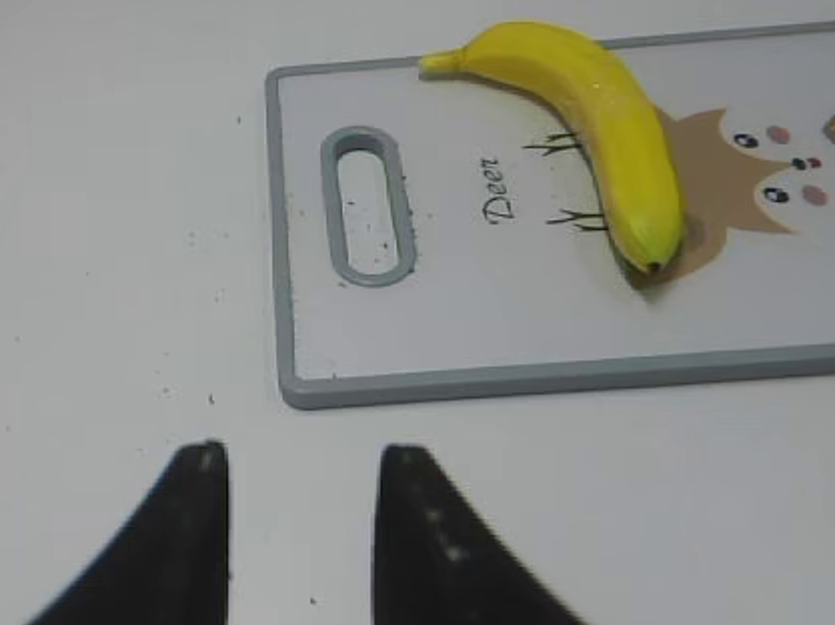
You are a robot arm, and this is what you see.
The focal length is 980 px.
find the forward offset of the banana @ (565, 69) from the fingertips along the approach axis
Give it in centimetres. 39.4 cm
Which way to the banana @ (565, 69) from the tool tip, left or right? right
